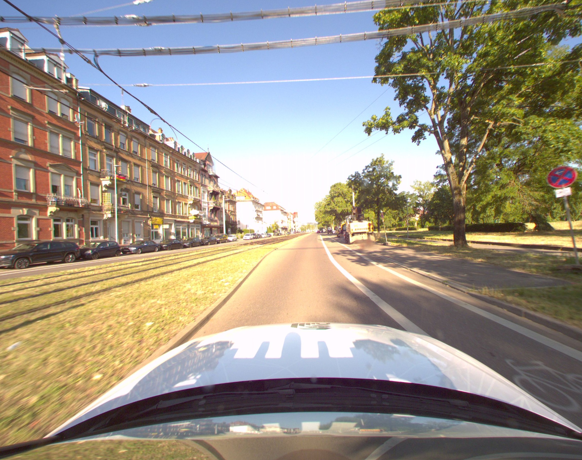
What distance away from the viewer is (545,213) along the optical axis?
19021mm

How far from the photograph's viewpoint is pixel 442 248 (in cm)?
1340

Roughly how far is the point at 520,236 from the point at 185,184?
46078 mm

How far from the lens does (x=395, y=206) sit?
29510 millimetres

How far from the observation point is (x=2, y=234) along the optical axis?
19.4 meters

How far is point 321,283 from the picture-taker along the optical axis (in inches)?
281

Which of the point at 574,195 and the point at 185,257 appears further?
the point at 574,195

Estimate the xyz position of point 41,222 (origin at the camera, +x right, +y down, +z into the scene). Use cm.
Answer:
(-2095, -60, 2191)

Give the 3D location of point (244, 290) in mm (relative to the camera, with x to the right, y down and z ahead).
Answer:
(-1231, 1617, 6581)

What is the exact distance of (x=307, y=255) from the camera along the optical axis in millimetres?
15772

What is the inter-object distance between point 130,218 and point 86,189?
237 inches

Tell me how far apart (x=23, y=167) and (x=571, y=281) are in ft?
107

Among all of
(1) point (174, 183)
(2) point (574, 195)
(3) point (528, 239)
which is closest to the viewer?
(3) point (528, 239)

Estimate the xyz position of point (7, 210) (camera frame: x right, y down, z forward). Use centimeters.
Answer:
(-2127, -142, 1974)

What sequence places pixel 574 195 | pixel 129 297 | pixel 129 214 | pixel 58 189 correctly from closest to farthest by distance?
1. pixel 129 297
2. pixel 574 195
3. pixel 58 189
4. pixel 129 214

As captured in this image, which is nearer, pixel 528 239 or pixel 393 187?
pixel 528 239

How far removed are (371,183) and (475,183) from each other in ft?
38.1

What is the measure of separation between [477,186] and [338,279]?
18604 millimetres

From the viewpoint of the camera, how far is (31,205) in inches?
831

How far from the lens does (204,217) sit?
5154 cm

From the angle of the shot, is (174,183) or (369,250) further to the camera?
(174,183)

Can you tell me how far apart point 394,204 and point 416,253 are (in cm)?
1629

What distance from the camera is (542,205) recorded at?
16.8 metres
